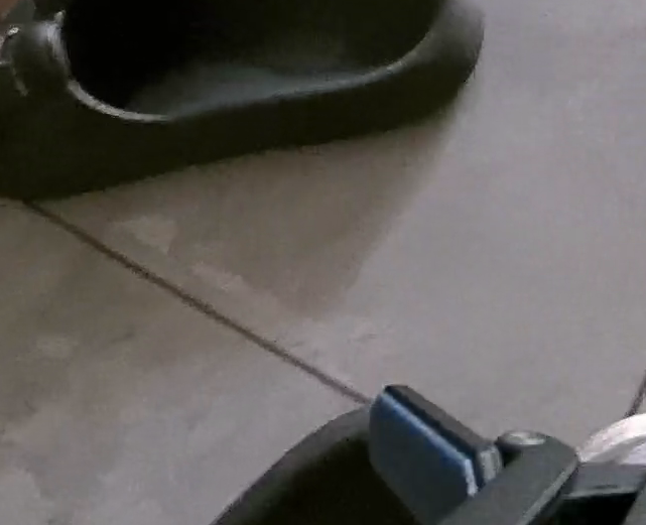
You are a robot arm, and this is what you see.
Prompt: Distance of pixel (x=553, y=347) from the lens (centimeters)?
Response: 25.6

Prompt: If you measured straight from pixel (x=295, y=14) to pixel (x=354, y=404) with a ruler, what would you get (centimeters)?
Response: 16.6

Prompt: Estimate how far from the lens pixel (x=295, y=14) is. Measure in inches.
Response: 12.4

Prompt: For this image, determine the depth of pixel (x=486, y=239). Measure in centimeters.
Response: 27.6

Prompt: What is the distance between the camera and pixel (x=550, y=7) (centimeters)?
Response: 29.2

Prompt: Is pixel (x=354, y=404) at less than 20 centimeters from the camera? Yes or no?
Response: no

